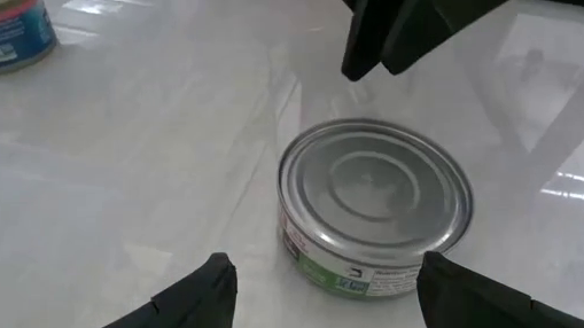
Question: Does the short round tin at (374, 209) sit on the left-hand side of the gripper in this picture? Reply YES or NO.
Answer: NO.

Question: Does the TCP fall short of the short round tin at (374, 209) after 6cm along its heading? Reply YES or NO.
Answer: NO.

